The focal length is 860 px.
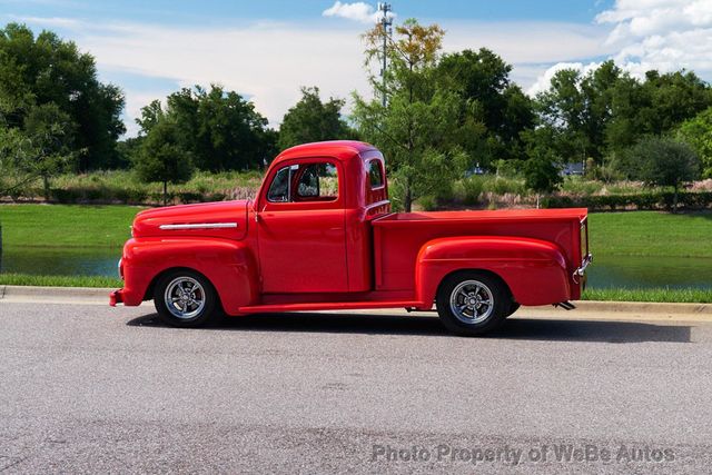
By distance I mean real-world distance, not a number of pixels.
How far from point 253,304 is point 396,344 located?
180cm

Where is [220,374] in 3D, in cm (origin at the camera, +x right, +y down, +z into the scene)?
(-117, 119, 746)

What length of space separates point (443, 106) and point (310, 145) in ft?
84.9

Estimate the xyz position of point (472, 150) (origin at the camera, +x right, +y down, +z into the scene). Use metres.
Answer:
(6.49, -4.85, 48.12)

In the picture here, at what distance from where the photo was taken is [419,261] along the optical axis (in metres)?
9.09

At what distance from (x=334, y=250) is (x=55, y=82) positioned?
67266 mm

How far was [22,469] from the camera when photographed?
507cm

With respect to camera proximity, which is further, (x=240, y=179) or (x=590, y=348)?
(x=240, y=179)

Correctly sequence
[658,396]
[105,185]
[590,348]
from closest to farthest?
1. [658,396]
2. [590,348]
3. [105,185]

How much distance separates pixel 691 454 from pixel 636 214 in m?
38.1

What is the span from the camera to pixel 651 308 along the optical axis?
10.6 m

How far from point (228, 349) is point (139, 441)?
2.99 metres

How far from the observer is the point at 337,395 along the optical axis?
674 centimetres

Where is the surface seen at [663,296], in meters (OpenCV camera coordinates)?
(4.05, 0.78, 11.34)

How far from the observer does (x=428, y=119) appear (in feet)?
114

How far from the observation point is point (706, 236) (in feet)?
124

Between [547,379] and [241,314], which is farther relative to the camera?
[241,314]

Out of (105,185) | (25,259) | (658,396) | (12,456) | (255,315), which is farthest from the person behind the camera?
(105,185)

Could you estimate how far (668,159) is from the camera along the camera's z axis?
43.4 meters

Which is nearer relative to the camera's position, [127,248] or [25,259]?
[127,248]

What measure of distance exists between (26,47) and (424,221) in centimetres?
6925

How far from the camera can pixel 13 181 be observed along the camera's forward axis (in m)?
35.0

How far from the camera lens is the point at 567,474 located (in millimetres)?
4977
